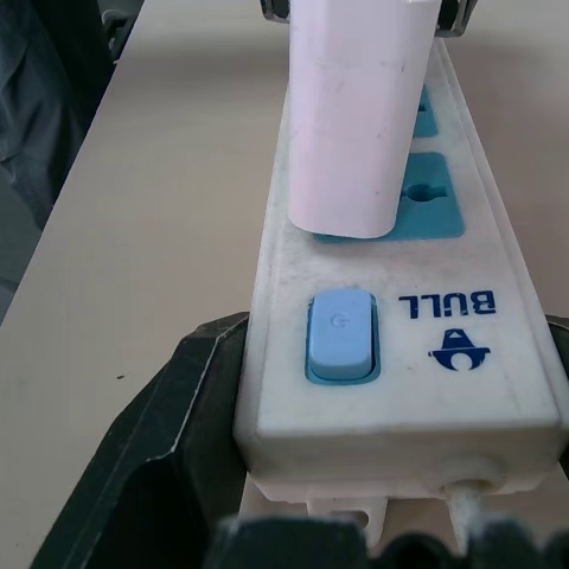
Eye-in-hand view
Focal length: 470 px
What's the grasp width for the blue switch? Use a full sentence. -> The span of the blue switch from edge to edge is 1.2 cm.
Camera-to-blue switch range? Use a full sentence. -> The blue switch lies at roughly 7.9 cm from the camera.
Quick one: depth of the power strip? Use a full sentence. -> The range from the camera to the power strip is 7.9 cm.
